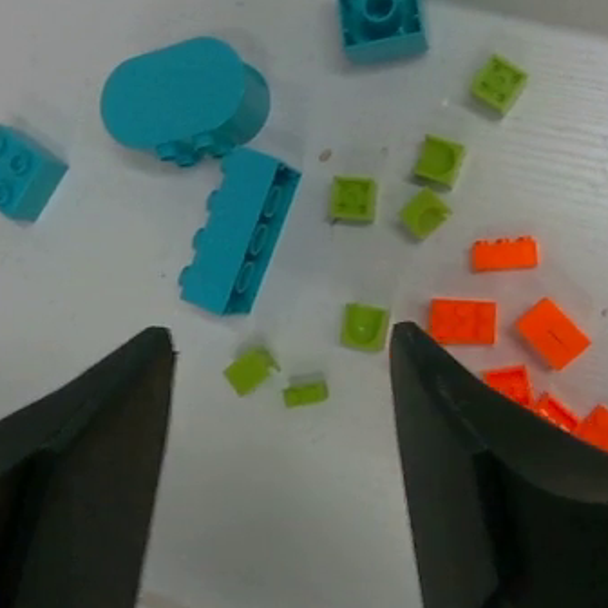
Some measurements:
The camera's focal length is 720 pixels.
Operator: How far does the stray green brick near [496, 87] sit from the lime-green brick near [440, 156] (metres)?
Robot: about 0.033 m
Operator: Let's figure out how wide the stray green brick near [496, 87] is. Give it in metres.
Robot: about 0.017 m
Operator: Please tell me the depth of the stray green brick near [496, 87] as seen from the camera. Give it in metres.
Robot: about 0.267 m
